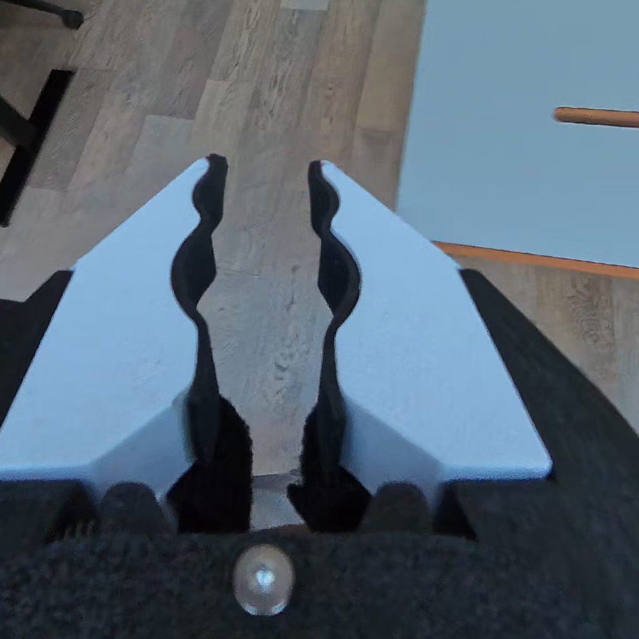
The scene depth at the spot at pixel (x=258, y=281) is 1366 mm.
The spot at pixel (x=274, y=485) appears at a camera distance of 1211 mm.
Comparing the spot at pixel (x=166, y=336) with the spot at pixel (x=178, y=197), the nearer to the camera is the spot at pixel (x=166, y=336).
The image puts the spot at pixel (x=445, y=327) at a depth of 86 mm.
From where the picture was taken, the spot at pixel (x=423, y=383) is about 78 mm away.
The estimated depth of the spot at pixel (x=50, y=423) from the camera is 69 mm.
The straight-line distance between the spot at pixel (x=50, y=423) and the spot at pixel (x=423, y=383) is 51 mm.
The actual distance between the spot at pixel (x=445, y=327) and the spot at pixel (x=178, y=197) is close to 62 mm.
